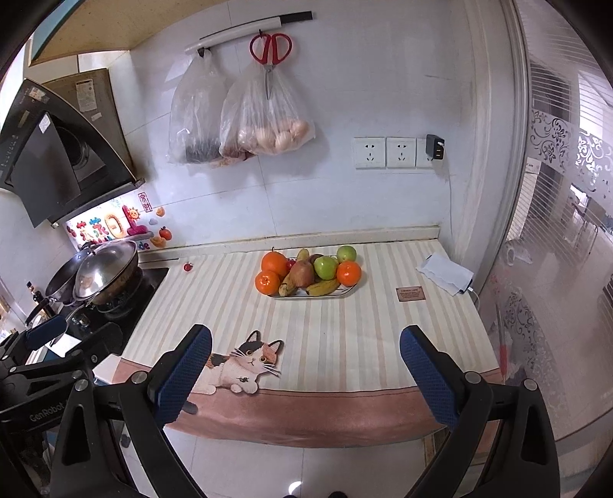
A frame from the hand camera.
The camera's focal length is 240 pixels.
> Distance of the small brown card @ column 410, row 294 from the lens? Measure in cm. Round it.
Approx. 57 cm
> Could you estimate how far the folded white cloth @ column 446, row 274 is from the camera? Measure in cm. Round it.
Approx. 58 cm
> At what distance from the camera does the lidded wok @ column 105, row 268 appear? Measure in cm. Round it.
Approx. 57 cm
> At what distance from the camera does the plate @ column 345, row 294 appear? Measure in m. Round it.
Approx. 0.58 m
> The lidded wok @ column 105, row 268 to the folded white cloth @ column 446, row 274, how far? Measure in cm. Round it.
Approx. 105 cm
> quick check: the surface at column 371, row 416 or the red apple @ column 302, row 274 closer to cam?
The surface at column 371, row 416
